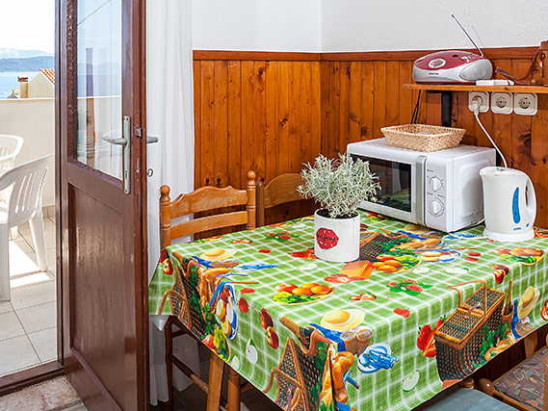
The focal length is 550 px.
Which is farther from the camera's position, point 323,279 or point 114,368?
point 114,368

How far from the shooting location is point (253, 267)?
1.61 m

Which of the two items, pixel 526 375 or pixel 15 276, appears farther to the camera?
pixel 15 276

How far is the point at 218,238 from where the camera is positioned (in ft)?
6.24

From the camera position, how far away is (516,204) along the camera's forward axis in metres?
1.78

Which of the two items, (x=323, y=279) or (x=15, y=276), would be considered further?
(x=15, y=276)

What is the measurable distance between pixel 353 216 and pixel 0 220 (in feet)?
7.76

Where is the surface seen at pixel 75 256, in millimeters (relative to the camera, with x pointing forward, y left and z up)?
(2163, 789, -203)

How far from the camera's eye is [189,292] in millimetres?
1679

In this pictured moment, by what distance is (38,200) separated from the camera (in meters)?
3.42

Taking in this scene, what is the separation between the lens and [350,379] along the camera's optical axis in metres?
1.16

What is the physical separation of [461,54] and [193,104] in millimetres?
1028

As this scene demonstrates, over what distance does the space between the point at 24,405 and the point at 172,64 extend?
146 cm

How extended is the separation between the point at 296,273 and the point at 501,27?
47.5 inches

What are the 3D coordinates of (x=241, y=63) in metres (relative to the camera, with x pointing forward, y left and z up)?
(2.48, 0.15, 0.64)

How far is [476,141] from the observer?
2159 mm

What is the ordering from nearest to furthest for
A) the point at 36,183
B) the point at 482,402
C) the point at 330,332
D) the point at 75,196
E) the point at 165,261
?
the point at 330,332
the point at 482,402
the point at 165,261
the point at 75,196
the point at 36,183

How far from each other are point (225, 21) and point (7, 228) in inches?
68.9

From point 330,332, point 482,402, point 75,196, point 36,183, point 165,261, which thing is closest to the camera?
point 330,332

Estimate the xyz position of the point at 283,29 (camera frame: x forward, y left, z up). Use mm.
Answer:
(2612, -44, 828)

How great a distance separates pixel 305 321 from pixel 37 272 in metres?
2.89

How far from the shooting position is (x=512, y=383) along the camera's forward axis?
1644 millimetres

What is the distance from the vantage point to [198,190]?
6.83 feet
